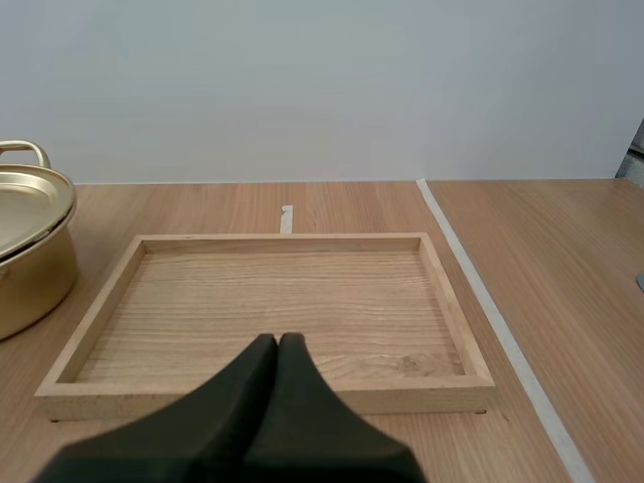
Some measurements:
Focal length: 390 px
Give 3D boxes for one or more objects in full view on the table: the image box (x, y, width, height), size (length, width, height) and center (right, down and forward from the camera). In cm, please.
1. wooden tray: [36, 233, 460, 187], [25.6, 16.1, 2.4], [-3.1, 5.1, 28.6] cm

